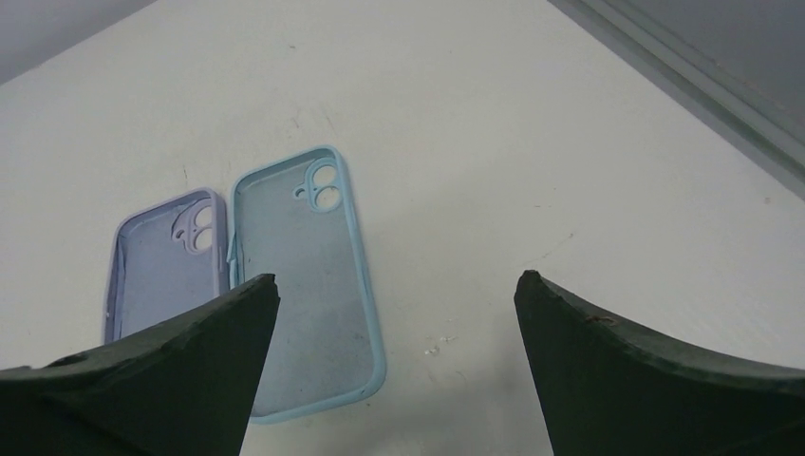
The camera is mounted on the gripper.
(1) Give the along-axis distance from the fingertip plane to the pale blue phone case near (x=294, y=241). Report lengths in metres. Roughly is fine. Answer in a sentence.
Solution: The approach depth from the fingertips to the pale blue phone case near (x=294, y=241) is about 0.07 metres.
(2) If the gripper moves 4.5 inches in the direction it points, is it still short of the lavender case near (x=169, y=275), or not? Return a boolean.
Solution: False
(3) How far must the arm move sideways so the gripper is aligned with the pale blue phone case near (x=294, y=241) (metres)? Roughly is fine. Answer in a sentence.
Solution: The arm's lateral step to align the jaws with the pale blue phone case near (x=294, y=241) is 0.06 metres to the left.
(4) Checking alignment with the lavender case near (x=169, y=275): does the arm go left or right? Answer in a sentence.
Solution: Relative to my fingers, the lavender case near (x=169, y=275) is on my left.
